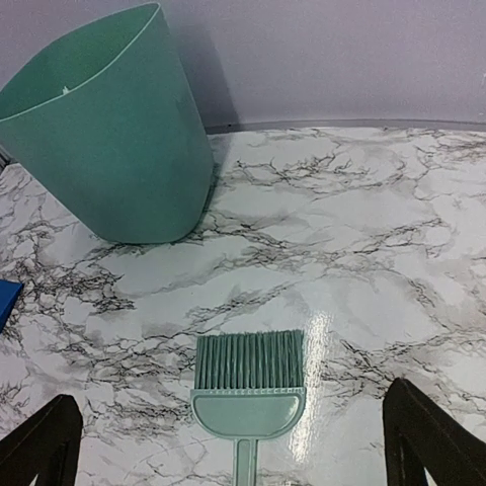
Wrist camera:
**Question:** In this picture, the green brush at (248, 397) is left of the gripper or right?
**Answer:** right

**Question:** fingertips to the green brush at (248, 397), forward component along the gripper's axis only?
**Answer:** about 0.168 meters

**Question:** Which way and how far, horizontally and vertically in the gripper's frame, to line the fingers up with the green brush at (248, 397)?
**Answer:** 0.031 meters right / 0.204 meters down

